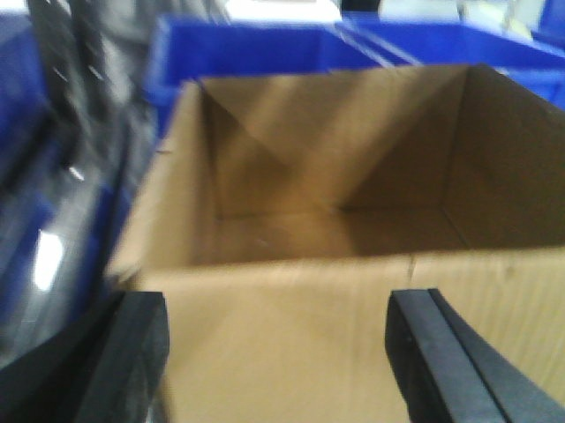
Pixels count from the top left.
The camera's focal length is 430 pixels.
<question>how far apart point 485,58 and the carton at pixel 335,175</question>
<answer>Roughly 54.0 cm.</answer>
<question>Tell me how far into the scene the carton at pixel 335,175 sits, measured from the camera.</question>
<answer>Roughly 54.5 cm.</answer>
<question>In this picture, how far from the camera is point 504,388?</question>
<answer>Roughly 7.3 cm.</answer>
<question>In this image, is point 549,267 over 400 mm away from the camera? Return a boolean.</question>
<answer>False</answer>
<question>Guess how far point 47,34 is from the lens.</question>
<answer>Roughly 74.2 cm.</answer>
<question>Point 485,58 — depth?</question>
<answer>Roughly 87.9 cm.</answer>
